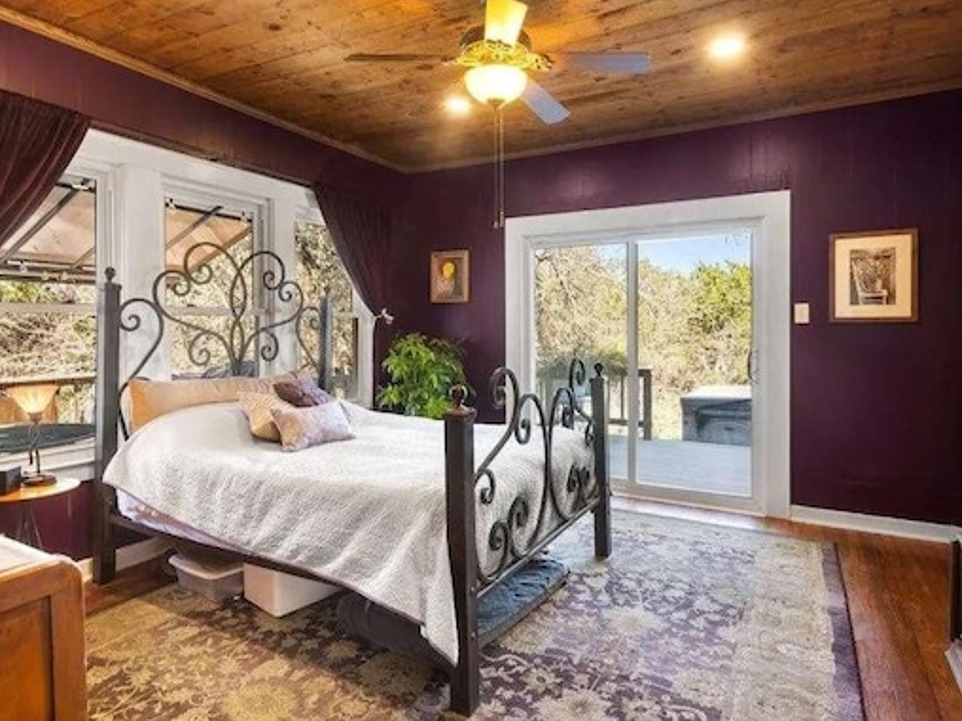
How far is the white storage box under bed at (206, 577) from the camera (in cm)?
285.7
